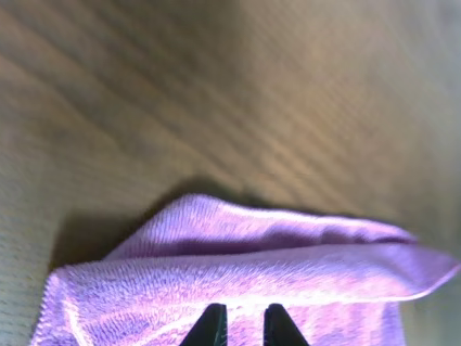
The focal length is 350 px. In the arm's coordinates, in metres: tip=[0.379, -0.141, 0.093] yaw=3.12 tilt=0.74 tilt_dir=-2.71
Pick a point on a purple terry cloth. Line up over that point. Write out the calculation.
Purple terry cloth: pixel (245, 258)
Going straight down, the gripper lands at: (109, 237)
Error right in the image ~ 0.069 m
Error up in the image ~ -0.019 m
Image right, in the arm's axes = (cos(yaw), sin(yaw)) = (cos(3.12), sin(3.12)) = (-1.000, 0.022)
Image up, in the arm's axes = (-sin(yaw), cos(yaw)) = (-0.022, -1.000)
Move = error right * image right + error up * image up = 0.069 * (-1.000, 0.022) + (-0.019) * (-0.022, -1.000) = (-0.069, 0.021) m
New position = tip + move = (0.379, -0.141) + (-0.069, 0.021) = (0.310, -0.120) m
Distance to move = sqrt((-0.069)**2 + 0.021**2) = 0.072 m
Lined up already (within 0.02 m)? 0.072 >= 0.02, so no
